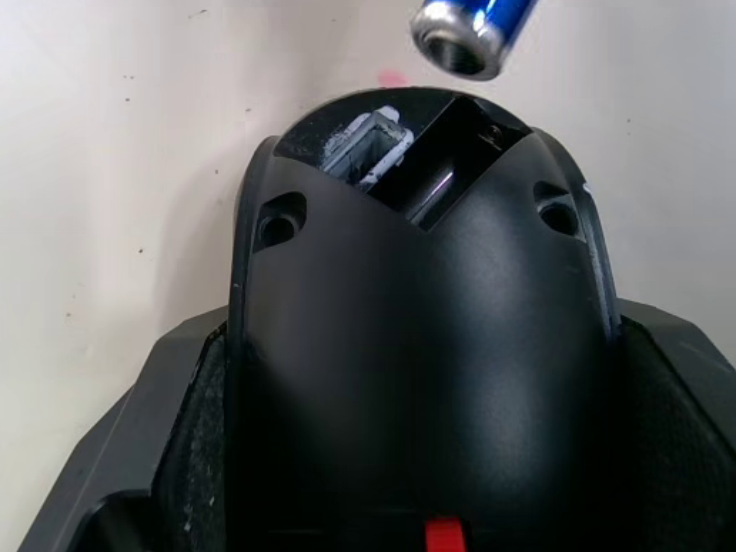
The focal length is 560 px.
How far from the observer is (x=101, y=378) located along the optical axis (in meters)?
0.098

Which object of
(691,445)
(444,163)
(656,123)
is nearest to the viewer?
(691,445)

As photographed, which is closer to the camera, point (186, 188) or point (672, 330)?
point (672, 330)

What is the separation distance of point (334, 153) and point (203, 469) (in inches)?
1.99

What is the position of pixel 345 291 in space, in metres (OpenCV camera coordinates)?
(-0.003, 0.002, 0.077)

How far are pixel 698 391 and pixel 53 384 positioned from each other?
0.099m

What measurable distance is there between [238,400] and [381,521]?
24 millimetres

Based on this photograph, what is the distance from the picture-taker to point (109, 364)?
0.326ft

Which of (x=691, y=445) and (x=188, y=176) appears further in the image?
(x=188, y=176)

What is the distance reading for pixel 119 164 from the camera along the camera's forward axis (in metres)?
0.111

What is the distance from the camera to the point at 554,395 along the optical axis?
75 mm

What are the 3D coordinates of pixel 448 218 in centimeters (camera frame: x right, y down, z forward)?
(1.1, -0.8, 8.0)

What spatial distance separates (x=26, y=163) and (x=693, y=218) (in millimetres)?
133

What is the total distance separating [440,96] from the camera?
0.096 meters

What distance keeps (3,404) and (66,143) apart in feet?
0.169

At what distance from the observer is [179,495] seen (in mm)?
61

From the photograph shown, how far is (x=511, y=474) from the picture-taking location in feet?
0.234

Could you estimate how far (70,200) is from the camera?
108mm

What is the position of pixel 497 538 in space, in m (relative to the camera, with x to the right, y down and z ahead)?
(0.016, 0.032, 0.070)

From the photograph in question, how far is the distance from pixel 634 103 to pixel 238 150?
84 mm

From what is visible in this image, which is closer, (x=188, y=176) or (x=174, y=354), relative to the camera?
(x=174, y=354)

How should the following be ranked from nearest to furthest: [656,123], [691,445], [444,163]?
1. [691,445]
2. [444,163]
3. [656,123]

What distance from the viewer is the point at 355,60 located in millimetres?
121
